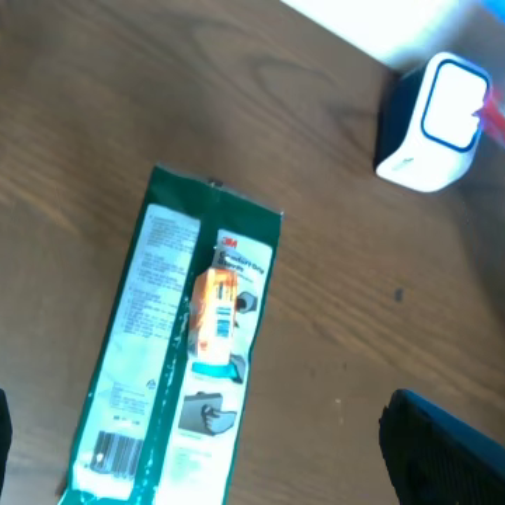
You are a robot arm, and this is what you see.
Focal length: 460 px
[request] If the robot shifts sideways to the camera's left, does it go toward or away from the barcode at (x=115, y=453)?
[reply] Toward
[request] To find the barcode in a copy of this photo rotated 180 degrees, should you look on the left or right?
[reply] Right
